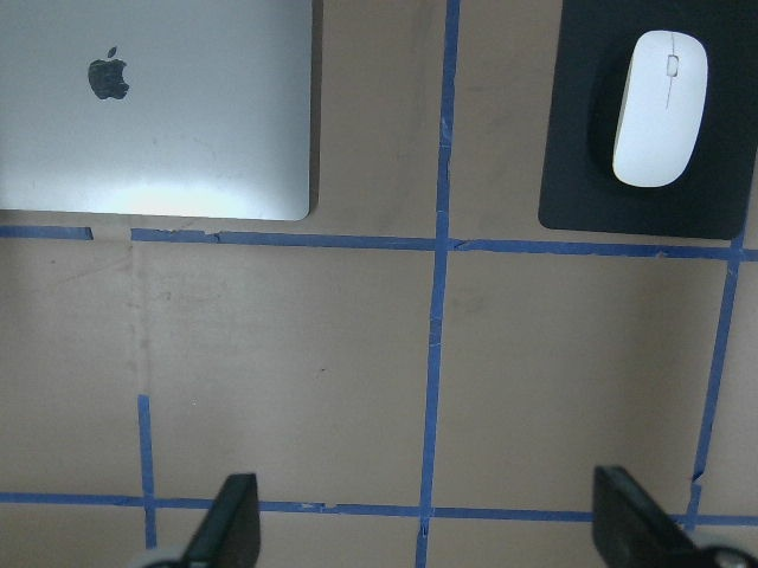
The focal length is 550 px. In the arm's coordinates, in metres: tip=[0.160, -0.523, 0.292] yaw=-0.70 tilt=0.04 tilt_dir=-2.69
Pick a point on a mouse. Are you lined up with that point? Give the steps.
Mouse: at (661, 109)
Going straight down, the gripper lands at: (403, 307)
Gap right in the picture ~ 0.188 m
Gap up in the picture ~ 0.151 m
Picture right, in the arm's axes = (cos(yaw), sin(yaw)) = (cos(-0.70), sin(-0.70)) = (0.765, -0.644)
Picture up, in the arm's axes = (-sin(yaw), cos(yaw)) = (0.644, 0.765)
Move = gap right * picture right + gap up * picture up = 0.188 * (0.765, -0.644) + 0.151 * (0.644, 0.765) = (0.241, -0.006) m
Goal = tip + move = (0.160, -0.523) + (0.241, -0.006) = (0.401, -0.529) m
Length of the move = sqrt(0.241**2 + (-0.006)**2) = 0.241 m
Lined up (within 0.02 m)? 0.241 >= 0.02, so no
